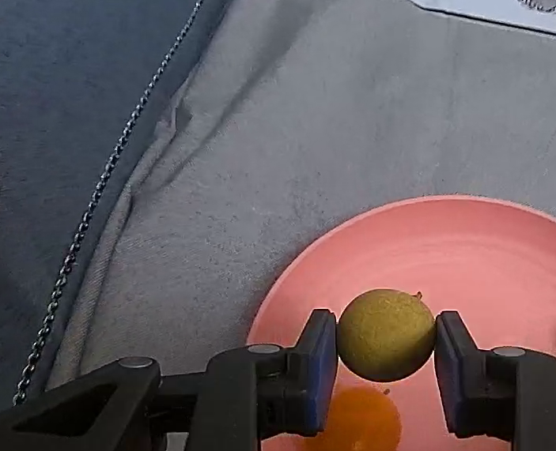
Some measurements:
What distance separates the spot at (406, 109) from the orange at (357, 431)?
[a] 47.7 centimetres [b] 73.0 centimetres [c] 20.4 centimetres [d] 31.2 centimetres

[c] 20.4 centimetres

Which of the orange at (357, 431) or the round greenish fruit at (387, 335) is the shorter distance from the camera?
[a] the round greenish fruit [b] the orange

[a] the round greenish fruit

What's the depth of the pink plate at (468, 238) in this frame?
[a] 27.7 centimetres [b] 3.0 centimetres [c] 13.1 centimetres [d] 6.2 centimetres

[a] 27.7 centimetres

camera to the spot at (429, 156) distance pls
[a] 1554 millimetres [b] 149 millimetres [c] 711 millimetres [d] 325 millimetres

[d] 325 millimetres

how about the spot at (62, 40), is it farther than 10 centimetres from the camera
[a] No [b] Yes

[b] Yes

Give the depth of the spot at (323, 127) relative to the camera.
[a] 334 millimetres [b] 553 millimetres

[a] 334 millimetres

